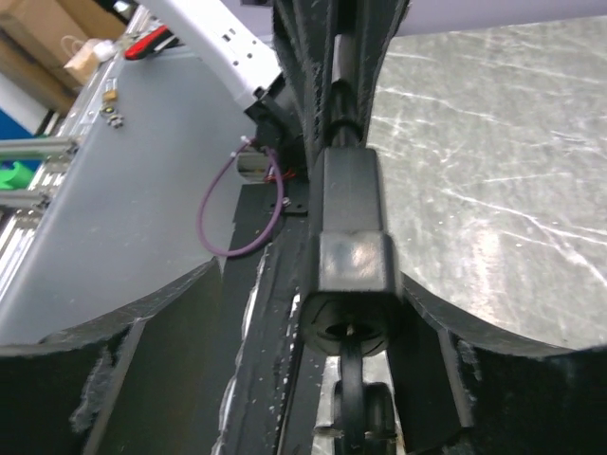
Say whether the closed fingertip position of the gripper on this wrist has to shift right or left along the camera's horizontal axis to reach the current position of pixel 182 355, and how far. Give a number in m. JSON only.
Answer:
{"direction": "left", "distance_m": 0.031}

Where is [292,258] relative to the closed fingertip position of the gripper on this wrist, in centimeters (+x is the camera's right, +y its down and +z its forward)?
(-1.8, 2.5, 34.2)

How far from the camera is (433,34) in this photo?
2.025 feet

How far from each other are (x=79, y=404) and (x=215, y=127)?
62.6 centimetres

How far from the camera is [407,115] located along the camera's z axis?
55.3cm

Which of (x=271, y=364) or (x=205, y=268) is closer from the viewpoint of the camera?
(x=205, y=268)

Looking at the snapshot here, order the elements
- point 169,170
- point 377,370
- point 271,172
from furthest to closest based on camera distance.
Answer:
1. point 169,170
2. point 271,172
3. point 377,370

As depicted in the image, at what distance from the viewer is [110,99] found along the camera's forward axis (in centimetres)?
74.3

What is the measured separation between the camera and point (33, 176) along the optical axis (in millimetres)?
715

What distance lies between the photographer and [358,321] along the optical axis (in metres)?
0.095

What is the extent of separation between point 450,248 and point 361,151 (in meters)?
0.373

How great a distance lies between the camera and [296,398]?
1.367 feet

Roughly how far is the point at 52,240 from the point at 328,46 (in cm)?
66.5

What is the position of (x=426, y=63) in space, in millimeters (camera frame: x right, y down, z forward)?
(184, -257, 590)

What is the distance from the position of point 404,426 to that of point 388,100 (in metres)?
0.541

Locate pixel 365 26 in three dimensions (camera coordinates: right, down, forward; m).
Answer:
(0.019, -0.068, 0.127)

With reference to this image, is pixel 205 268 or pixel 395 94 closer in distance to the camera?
pixel 205 268

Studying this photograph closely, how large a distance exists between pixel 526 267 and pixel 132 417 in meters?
0.437

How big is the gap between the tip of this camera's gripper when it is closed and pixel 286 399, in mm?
320

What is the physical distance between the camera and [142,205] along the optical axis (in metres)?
0.602

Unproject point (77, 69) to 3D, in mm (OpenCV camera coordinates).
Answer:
(-1223, -818, 1936)

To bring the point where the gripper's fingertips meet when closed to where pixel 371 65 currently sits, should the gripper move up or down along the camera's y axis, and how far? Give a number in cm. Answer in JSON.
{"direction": "up", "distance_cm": 7.5}

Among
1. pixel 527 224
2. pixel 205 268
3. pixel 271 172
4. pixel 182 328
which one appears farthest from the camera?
pixel 271 172

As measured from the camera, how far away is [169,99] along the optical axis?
71.2 centimetres

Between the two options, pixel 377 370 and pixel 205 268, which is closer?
pixel 205 268

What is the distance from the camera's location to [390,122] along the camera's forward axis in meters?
0.555

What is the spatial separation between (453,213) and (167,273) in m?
0.396
